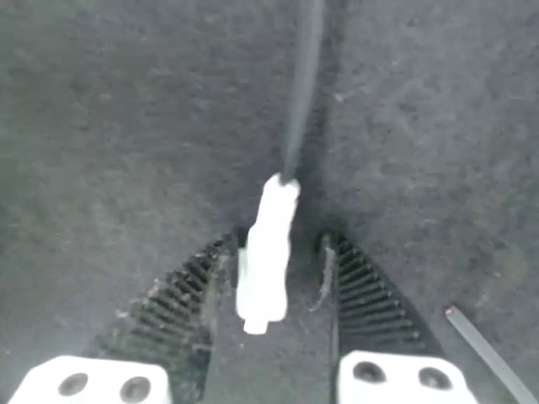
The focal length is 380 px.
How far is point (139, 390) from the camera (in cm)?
7.4
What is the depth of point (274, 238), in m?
0.11
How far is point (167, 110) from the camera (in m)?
0.10
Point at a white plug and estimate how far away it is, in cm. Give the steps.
Location: (263, 261)
Edge pixels: (239, 251), (289, 256)
Size in pixels = sqrt((289 - 239)^2 + (256 - 251)^2) = 50 px
Physical size: about 1.6 cm
Distance from the camera = focal length * physical size / size in pixels = 380 * 1.6 / 50 = 12.2 cm
